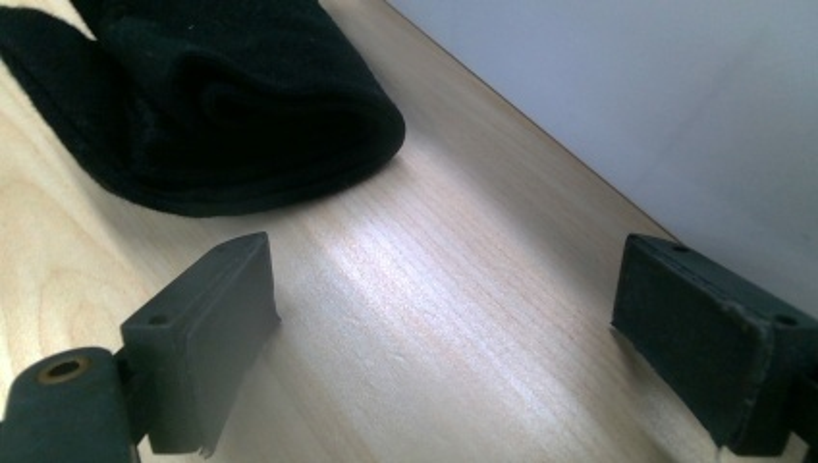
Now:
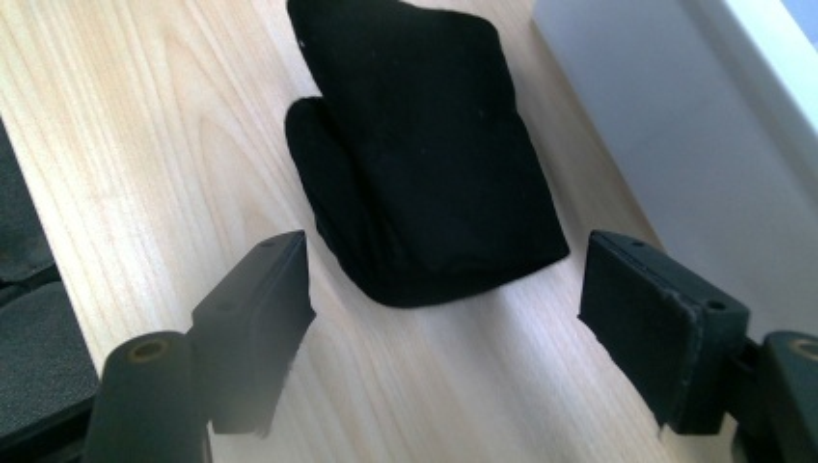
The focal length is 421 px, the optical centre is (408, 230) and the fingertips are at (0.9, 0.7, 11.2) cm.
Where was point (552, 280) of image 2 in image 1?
[408, 179]
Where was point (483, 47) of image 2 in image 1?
out of view
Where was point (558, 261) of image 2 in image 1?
[403, 149]
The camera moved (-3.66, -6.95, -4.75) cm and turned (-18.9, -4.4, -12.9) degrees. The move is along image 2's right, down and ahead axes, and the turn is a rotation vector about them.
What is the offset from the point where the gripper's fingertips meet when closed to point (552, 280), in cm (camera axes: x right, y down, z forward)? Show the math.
Match in image 1: (408, 179)
Lens distortion: small
Without the rotation = (408, 179) rotated by (18.9, 4.4, 12.9) degrees = (472, 32)
Shift in y = 32 - 280 = -248 px
Pixels from centre = 32 - 230 = -198 px
Depth = (focal length · move down - pixels from centre · move ahead) / shift = (421 · (-6.95) - (-198) · (-4.75)) / (-248) = (-2925.95 - 940.5) / (-248) = -3866.45 / (-248) = 15.6 cm
Right of the camera = (x - centre x) · depth / focal length = (552 - 408) · 15.6 / 421 = 5.3 cm
Down from the camera = (y - centre y) · depth / focal length = (280 - 230) · 15.6 / 421 = 1.9 cm
From the fingertips = (right, down, depth) - fingertips = (5.3, 1.9, 15.6) - (0.9, 0.7, 11.2) = (4.4, 1.2, 4.4) cm
Between the fingers? no
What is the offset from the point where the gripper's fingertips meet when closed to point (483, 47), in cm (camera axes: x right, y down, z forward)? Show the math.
Match in image 1: out of view, so can't triangulate
Estimated depth ≈ 14.2 cm
Right of the camera = (x - centre x) · depth / focal length = (483 - 408) · 14.2 / 421 = 2.5 cm
Down from the camera = (y - centre y) · depth / focal length = (47 - 230) · 14.2 / 421 = -6.2 cm
From the fingertips = (right, down, depth) - fingertips = (2.5, -6.2, 14.2) - (0.9, 0.7, 11.2) = (1.6, -6.9, 3.0) cm
Between the fingers? no
